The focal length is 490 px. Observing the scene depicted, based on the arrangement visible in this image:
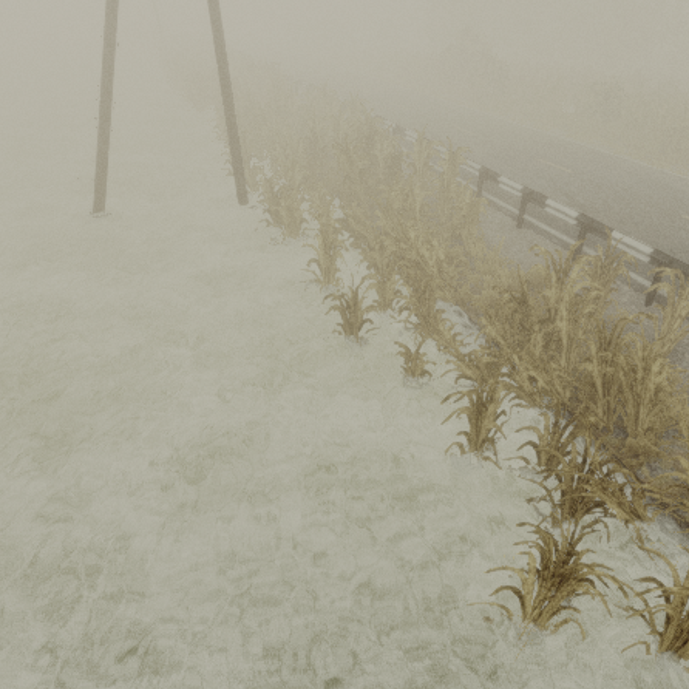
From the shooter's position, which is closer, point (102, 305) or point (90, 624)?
point (90, 624)

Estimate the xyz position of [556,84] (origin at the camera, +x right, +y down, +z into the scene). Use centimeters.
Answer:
(1068, -1306, 2389)

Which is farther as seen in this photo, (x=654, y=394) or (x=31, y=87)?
(x=31, y=87)

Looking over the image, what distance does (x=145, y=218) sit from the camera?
14.5 metres

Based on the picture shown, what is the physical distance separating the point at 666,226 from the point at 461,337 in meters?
6.75

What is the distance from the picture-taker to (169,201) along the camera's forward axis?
51.2ft

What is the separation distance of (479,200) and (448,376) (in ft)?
13.7

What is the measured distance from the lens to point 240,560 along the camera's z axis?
5.81 meters

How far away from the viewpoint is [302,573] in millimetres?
5648

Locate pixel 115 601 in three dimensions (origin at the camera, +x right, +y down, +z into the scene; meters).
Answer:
(-2.42, 2.72, 5.47)

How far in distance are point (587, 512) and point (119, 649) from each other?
16.4 ft

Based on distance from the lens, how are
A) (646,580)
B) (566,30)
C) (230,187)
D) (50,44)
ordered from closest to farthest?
1. (646,580)
2. (230,187)
3. (566,30)
4. (50,44)

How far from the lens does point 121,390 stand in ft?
27.4

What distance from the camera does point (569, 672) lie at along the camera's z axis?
4.73 m

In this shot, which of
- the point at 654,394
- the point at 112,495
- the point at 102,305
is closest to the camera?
the point at 654,394

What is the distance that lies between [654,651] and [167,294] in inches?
398

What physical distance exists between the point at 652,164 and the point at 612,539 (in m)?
15.9

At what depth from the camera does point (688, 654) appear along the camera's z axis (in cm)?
419

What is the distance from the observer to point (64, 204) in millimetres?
15422
